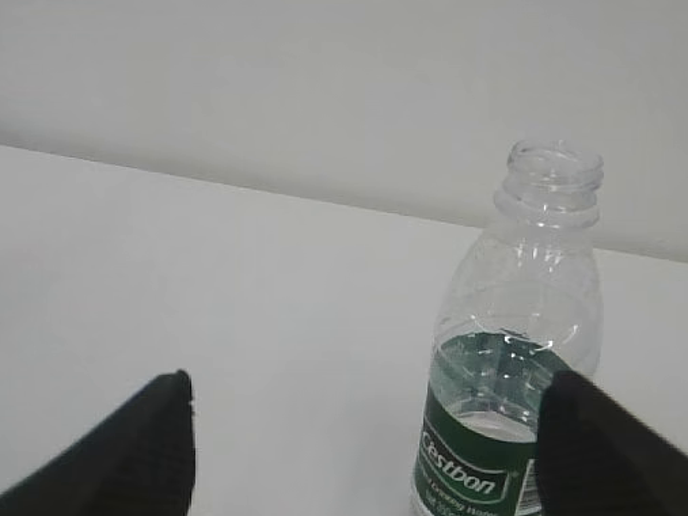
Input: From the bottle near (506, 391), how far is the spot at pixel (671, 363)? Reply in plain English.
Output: The real-world distance between the bottle near (506, 391) and the spot at pixel (671, 363) is approximately 217 mm.
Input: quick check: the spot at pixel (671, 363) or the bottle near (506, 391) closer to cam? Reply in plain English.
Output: The nearer to the camera, of the spot at pixel (671, 363) and the bottle near (506, 391), is the bottle near (506, 391).
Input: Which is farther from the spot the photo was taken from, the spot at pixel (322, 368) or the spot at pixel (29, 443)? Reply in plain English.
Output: Between the spot at pixel (322, 368) and the spot at pixel (29, 443), the more distant from the lens is the spot at pixel (322, 368).
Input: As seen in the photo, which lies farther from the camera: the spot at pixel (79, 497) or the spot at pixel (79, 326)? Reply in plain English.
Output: Of the spot at pixel (79, 497) and the spot at pixel (79, 326), the more remote from the camera is the spot at pixel (79, 326).
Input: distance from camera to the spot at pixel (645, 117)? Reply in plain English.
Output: Seen from the camera, the spot at pixel (645, 117) lies at a depth of 451 mm.
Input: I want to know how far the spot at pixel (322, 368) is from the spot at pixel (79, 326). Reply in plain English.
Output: distance from the spot at pixel (322, 368) to the spot at pixel (79, 326) is roughly 146 mm
